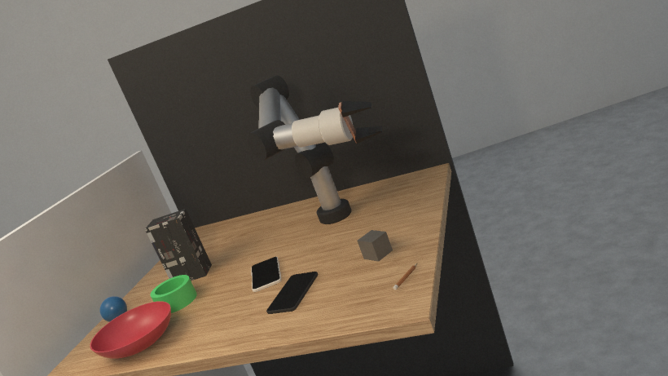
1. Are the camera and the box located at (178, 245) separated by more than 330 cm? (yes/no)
no
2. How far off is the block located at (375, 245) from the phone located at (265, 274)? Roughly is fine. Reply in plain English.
The block located at (375, 245) lies at a distance from the phone located at (265, 274) of about 30 cm.
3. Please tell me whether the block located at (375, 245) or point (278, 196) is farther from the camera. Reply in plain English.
Depth comparison of the block located at (375, 245) and point (278, 196): the farther is point (278, 196).
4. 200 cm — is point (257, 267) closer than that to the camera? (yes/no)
yes
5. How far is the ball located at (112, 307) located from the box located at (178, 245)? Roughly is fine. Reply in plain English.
Between the ball located at (112, 307) and the box located at (178, 245), the distance is 22 cm.
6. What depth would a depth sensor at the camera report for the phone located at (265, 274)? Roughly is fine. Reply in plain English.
In this image, the depth of the phone located at (265, 274) is roughly 142 cm.
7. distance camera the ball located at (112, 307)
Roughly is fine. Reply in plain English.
The camera depth at the ball located at (112, 307) is 146 cm.
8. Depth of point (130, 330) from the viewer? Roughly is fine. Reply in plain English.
From the lens, point (130, 330) is about 138 cm away.
